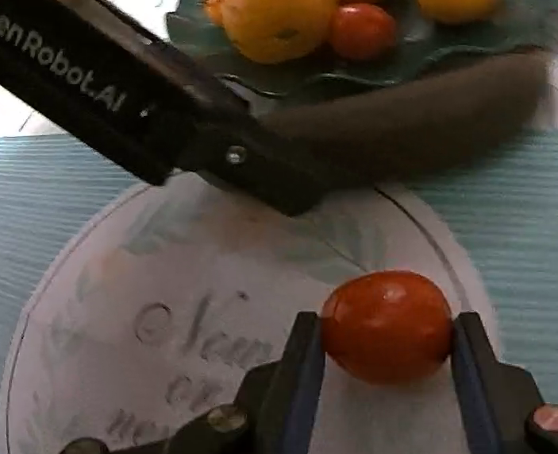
The surface at (7, 97) has a depth from the camera of 0.365 m.
From the surface at (171, 25) to the surface at (7, 97) it is 0.210 m.
The camera sees the surface at (271, 33) at a depth of 0.206 m.
The estimated depth of the surface at (171, 25) from the camera is 0.252 m.
The surface at (298, 27) sits 0.204 m from the camera.
The surface at (346, 167) lies at roughly 0.158 m from the camera.
